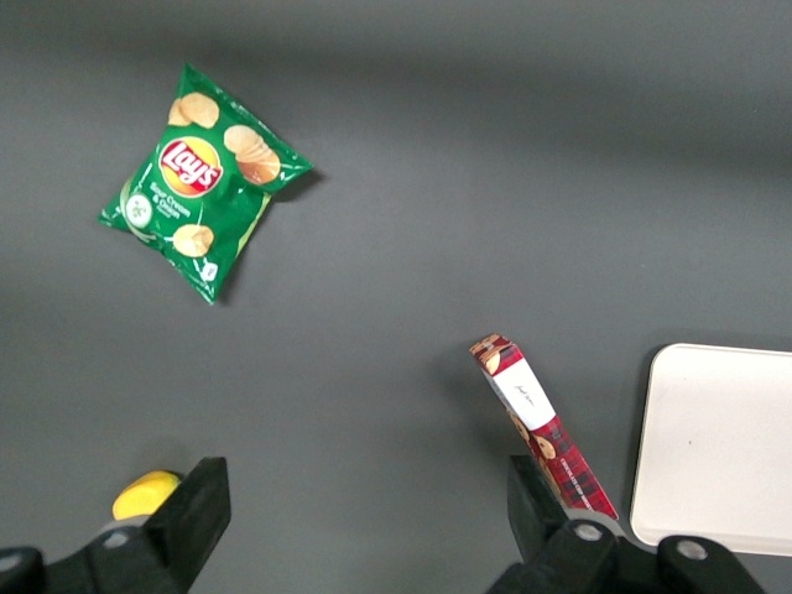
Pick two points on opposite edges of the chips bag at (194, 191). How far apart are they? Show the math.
True size: about 19.4 cm
Opposite edges: (154, 247), (251, 113)
Size in pixels = sqrt((251 - 154)^2 + (247 - 113)^2) = 165 px
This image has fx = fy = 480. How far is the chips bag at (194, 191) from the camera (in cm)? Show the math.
Depth = focal length * true size / size in pixels = 480 * 19.4 / 165 = 56.4 cm
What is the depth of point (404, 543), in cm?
62.5
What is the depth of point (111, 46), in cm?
56.6
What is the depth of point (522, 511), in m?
0.127
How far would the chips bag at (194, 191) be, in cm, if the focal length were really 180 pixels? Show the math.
Depth = focal length * true size / size in pixels = 180 * 19.4 / 165 = 21.2 cm
